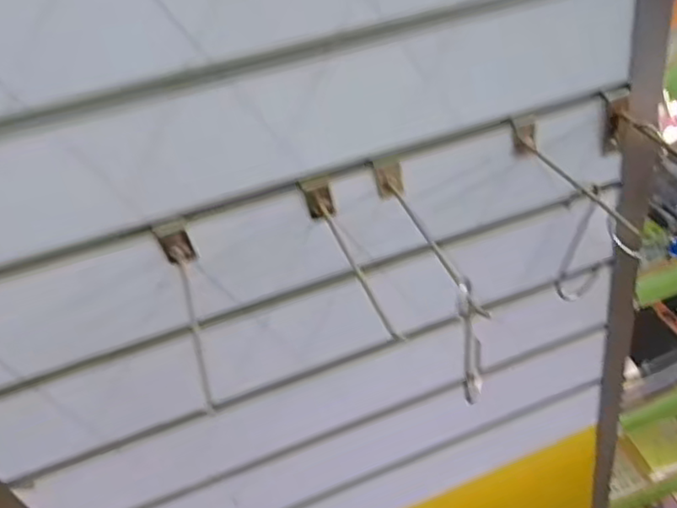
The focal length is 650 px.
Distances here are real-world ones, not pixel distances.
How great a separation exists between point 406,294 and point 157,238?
9.15 inches

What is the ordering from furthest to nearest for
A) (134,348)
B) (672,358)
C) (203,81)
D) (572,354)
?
(672,358), (572,354), (134,348), (203,81)

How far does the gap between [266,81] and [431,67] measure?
0.422 feet

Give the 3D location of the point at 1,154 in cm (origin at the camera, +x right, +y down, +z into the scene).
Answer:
(-21.3, -6.2, 48.2)

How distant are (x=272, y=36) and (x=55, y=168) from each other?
0.563 ft

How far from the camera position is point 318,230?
56.6cm

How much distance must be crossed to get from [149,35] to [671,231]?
615 millimetres

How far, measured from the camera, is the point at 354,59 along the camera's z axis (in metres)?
0.504

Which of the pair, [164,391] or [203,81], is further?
[164,391]

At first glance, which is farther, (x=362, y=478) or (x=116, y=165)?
(x=362, y=478)

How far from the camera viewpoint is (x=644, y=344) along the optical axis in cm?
89.5

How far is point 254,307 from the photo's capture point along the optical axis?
1.971ft

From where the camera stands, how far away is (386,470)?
2.631 ft

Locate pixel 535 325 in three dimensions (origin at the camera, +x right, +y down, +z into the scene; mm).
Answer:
(228, 82, 719)

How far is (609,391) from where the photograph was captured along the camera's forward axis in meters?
0.804

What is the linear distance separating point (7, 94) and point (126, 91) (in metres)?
0.068

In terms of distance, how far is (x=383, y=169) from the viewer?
0.553m

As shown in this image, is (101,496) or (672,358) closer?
(101,496)

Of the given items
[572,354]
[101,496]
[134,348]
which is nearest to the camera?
[134,348]

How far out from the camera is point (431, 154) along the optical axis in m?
0.558

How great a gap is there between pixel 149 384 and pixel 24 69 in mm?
286

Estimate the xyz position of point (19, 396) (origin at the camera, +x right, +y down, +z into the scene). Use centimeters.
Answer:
(-25.4, 12.0, 58.8)

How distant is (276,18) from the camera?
0.470 metres
